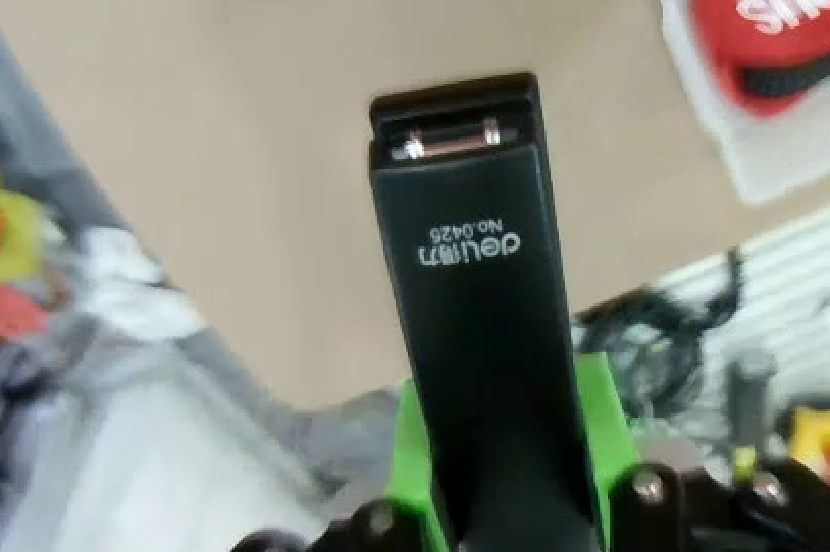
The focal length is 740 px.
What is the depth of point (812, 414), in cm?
82.1
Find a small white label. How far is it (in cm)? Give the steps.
Position in the image: (476, 241)
Edges: (419, 249), (518, 235)
Apparent size = √((518 - 419)² + (249 - 235)²) = 100 px
Real size ≈ 1.5 cm
Distance = focal length · real size / apparent size = 740 · 1.5 / 100 = 11.1 cm
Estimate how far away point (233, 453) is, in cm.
185.2
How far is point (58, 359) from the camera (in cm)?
171.1
